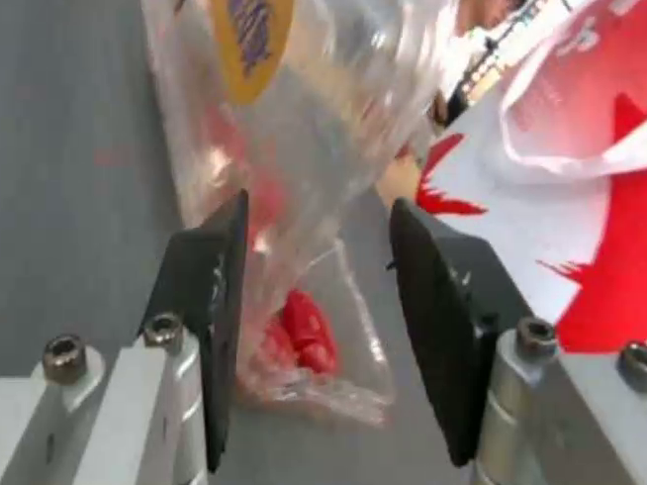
Which of the point at <99, 36> or the point at <39, 317> is the shorter distance from the camera?
The point at <39, 317> is in front.
Which of the point at <5, 172> or the point at <608, 81> is the shorter distance from the camera?
The point at <5, 172> is in front.
Which of the point at <25, 129> or the point at <352, 452> is the shorter distance from the camera?
The point at <25, 129> is in front.
Depth reading at the point at <363, 59> in inches?
About 5.0 inches from the camera.
how far the point at <608, 81> from the point at <352, 452>
(in inches)
It comes to 11.2 inches.
How long would a straight line from the point at <39, 317> to the point at <99, 36> be in inches?
About 5.7 inches.
